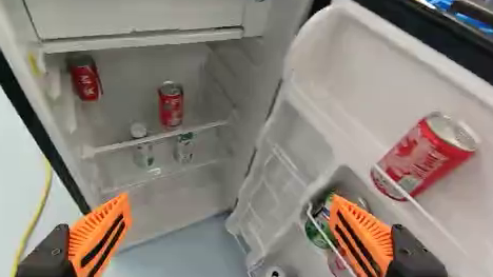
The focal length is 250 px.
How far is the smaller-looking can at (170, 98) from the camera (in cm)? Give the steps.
Real size ≈ 11.1 cm
Opposite edges: (170, 81), (170, 127)
Size in the image = 127 − 81 = 46 px
Depth = focal length × real size ÷ size in the image = 250 × 11.1 ÷ 46 = 60.3 cm
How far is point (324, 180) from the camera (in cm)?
40.3
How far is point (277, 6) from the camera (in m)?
0.45
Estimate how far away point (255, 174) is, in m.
0.58
